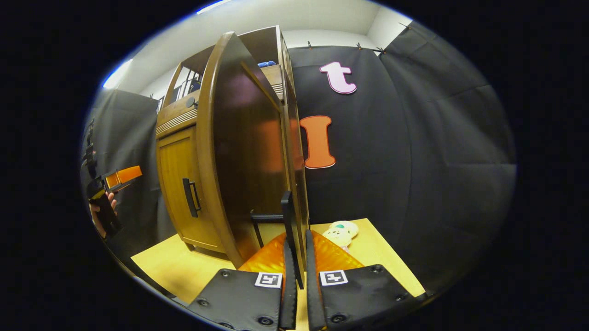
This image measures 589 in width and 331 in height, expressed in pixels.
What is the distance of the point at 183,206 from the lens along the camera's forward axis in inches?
16.33

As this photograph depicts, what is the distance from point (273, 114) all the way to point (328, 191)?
2.106 feet

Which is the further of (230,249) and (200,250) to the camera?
(200,250)

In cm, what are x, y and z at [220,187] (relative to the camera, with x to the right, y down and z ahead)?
(-6.9, 2.0, 12.3)

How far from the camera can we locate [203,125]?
10.7 cm

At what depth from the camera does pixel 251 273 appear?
6.3 centimetres

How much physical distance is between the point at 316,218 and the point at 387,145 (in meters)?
0.651

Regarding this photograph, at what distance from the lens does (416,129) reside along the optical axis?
2.105 feet

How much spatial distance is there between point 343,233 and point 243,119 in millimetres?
570

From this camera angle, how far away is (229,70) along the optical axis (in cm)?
11.9

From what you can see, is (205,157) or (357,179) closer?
(205,157)

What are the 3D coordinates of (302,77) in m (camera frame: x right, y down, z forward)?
(0.041, -0.639, 0.744)

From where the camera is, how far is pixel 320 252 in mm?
91

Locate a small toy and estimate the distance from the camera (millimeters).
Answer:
(339, 232), 525 millimeters

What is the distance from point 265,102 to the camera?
0.249 metres

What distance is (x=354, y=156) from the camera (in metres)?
0.776

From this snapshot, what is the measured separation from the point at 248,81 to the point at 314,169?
68.6 cm

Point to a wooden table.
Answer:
(184,271)

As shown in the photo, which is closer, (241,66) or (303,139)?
(241,66)
